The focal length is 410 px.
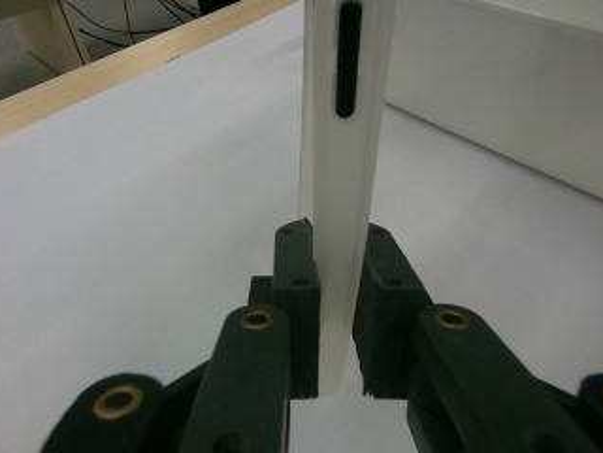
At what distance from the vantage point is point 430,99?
0.981 feet

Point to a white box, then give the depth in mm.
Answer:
(547, 104), 246 mm

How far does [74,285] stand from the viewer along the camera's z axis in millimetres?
220

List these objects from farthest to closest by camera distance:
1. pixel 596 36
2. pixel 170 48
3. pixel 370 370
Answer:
1. pixel 170 48
2. pixel 596 36
3. pixel 370 370

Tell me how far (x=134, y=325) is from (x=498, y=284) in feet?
0.637

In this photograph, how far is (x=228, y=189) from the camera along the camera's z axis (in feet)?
0.893

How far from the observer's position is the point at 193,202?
26.3 cm

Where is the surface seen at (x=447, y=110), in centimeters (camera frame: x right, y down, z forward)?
(10.5, -8.4, 29.6)

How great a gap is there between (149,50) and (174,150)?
214 millimetres

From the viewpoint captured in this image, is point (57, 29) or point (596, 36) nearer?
point (596, 36)

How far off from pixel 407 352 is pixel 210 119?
28.3cm

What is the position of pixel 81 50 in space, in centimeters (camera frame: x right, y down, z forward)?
(-82.7, -66.4, 151.9)

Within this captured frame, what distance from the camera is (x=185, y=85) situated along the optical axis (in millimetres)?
358

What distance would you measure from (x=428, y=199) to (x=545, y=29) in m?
0.112

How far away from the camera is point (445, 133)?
0.312 m

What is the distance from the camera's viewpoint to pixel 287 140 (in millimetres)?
308

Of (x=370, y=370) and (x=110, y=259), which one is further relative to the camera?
(x=110, y=259)

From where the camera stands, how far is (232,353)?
64mm
